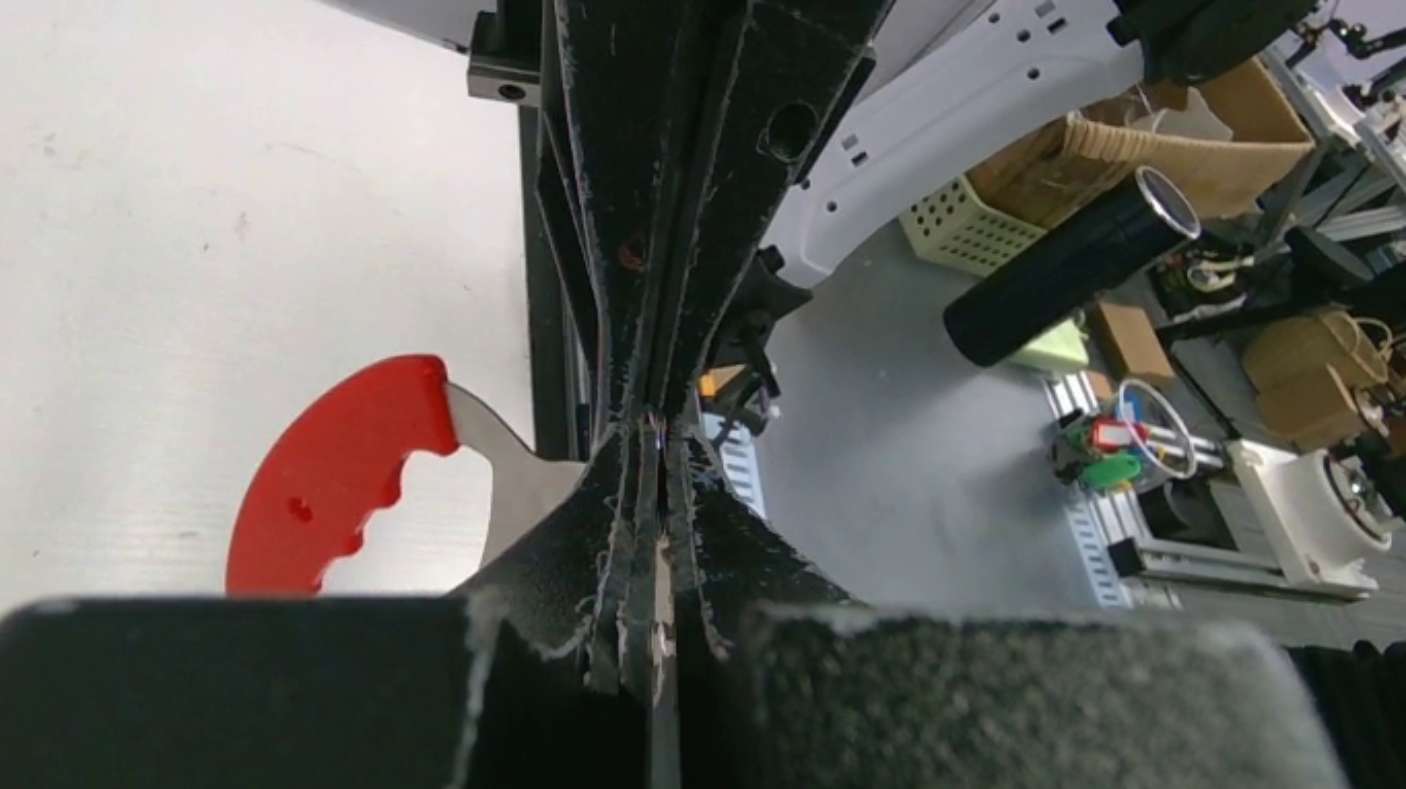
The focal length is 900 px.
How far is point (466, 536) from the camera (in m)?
0.454
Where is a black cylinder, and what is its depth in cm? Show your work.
Pixel: (1139, 221)
Opposite edges: (953, 339), (1181, 194)
Size in pixels = sqrt((1181 - 953)^2 + (339 - 194)^2) = 270 px
True size ≈ 21.6 cm
Distance from the camera = focal length * true size / size in pixels = 900 * 21.6 / 270 = 72.0 cm
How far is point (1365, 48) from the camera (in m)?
2.762
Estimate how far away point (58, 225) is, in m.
0.424
